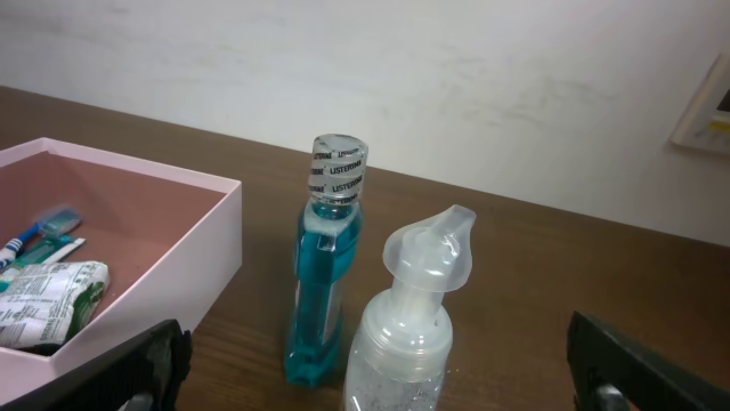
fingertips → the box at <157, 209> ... 0.320 m
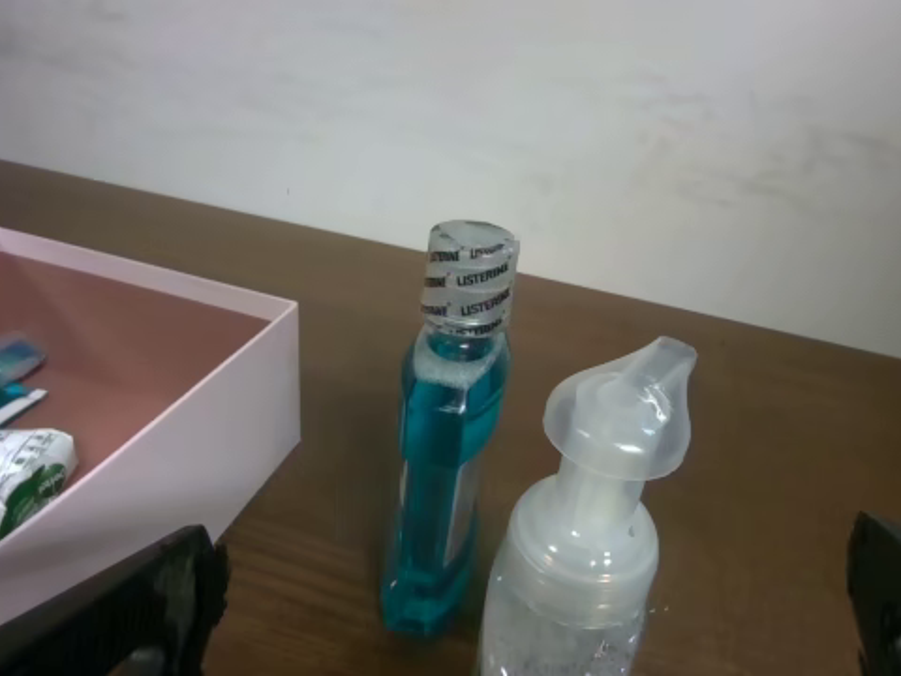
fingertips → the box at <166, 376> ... 0.337 m
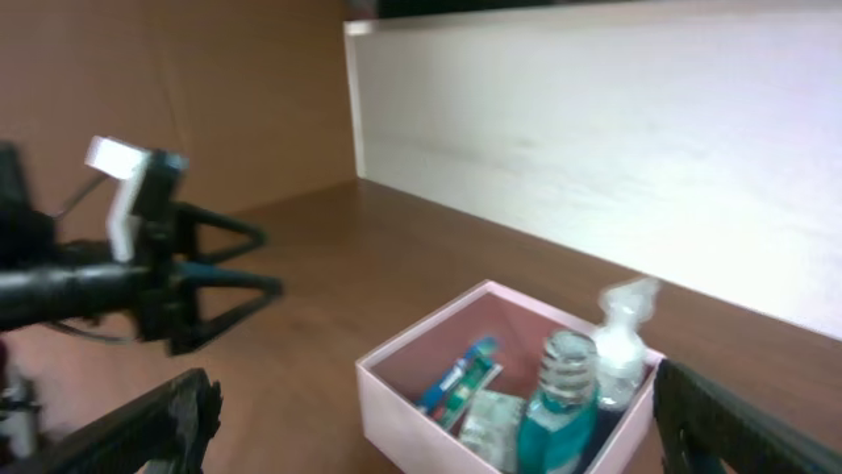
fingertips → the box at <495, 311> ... 0.409 m
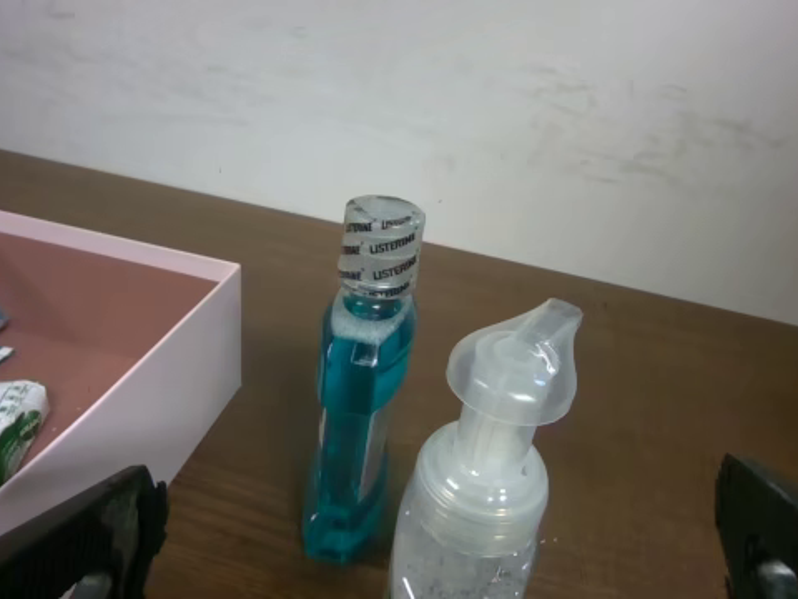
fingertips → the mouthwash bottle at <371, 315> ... 0.122 m
